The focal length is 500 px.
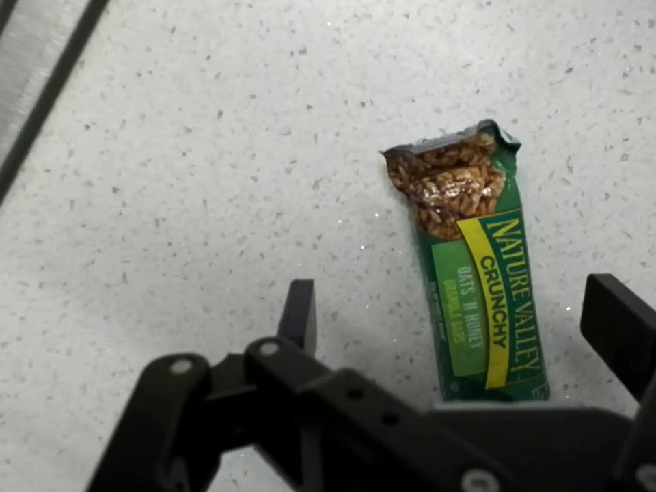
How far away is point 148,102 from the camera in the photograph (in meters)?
0.204

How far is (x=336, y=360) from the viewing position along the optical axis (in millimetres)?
214

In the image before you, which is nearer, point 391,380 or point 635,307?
point 635,307

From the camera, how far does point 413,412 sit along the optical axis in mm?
87

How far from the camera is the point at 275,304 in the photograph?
8.35 inches

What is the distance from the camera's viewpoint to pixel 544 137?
0.638 ft

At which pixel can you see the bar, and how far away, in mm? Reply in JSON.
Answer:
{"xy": [476, 294], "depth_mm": 185}

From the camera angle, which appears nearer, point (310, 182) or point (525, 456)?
point (525, 456)

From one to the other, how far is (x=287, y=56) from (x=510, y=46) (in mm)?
87

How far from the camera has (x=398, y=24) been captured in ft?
0.631

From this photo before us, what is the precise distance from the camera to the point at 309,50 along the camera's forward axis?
0.644 feet

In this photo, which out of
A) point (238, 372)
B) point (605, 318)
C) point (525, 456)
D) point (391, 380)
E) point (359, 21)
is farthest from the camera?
point (391, 380)

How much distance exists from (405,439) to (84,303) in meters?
0.180

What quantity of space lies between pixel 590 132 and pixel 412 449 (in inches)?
6.56

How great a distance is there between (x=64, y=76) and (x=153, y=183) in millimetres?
52

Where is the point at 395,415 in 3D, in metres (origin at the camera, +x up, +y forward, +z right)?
(-0.029, 0.086, 0.012)

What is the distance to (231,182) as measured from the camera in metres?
0.206

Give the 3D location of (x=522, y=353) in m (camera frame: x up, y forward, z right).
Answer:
(-0.041, 0.188, 0.075)
